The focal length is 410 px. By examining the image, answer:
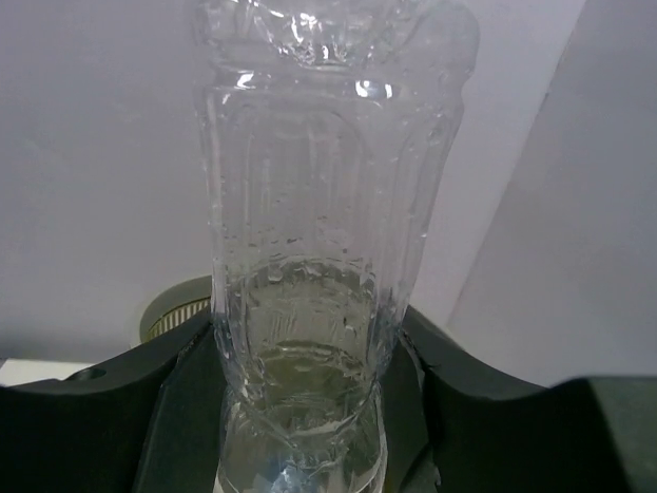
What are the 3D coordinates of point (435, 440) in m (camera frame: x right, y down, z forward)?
(0.018, 0.033, 0.070)

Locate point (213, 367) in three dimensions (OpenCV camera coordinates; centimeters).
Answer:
(-3.1, 3.2, 10.9)

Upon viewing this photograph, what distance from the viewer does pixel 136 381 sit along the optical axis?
7.0 cm

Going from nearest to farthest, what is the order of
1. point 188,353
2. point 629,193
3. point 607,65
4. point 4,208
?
point 188,353 → point 629,193 → point 607,65 → point 4,208

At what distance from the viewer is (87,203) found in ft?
1.747

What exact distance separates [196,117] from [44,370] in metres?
0.440

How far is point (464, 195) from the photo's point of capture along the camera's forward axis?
0.623 m

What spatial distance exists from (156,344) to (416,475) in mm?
63

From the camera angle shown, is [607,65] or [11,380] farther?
[11,380]

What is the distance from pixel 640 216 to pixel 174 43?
52.2 cm

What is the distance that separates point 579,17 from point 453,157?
0.731 ft

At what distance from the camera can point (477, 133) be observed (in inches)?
22.76

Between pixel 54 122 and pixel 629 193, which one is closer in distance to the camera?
pixel 629 193

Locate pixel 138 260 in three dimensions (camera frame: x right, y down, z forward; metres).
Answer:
(-0.270, 0.020, 0.583)

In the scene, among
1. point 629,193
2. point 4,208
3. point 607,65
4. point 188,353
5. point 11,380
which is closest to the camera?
point 188,353

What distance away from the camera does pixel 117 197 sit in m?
0.536

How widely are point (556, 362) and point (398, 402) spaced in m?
0.473

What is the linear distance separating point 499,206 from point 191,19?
0.487m

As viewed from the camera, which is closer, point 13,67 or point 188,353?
point 188,353

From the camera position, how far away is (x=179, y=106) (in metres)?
0.495

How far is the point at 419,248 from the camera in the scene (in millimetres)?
641

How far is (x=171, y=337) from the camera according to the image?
0.098 meters

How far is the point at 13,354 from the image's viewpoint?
62.3 centimetres
